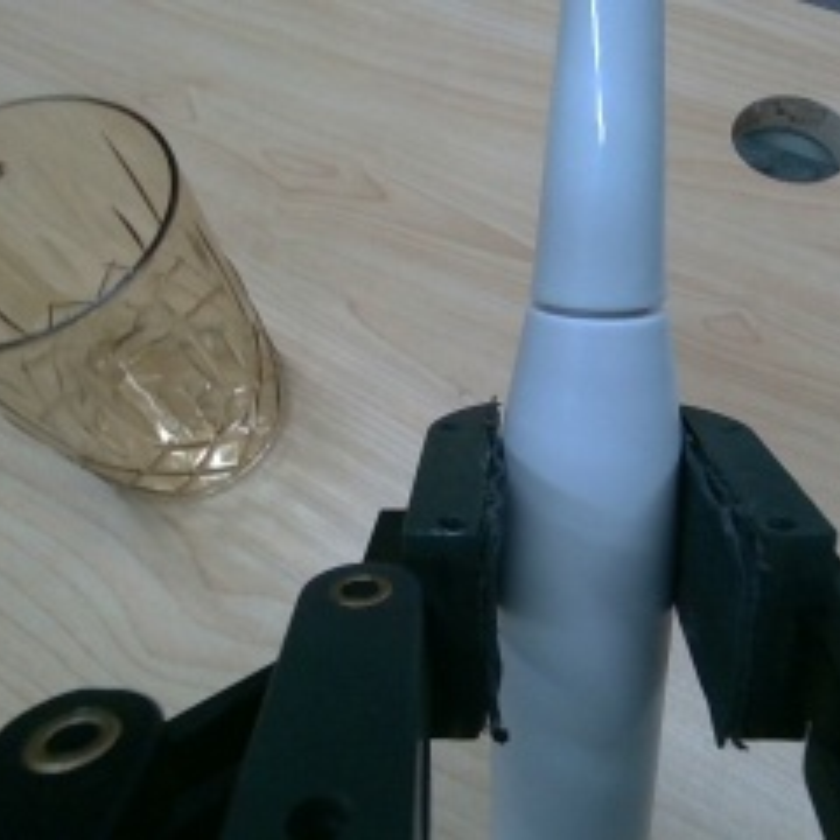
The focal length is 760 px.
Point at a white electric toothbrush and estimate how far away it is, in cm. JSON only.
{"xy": [593, 432], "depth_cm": 8.6}
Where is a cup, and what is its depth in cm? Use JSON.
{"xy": [40, 271], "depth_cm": 22.7}
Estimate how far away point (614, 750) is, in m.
0.097
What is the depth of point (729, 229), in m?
0.292
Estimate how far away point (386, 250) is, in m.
0.292
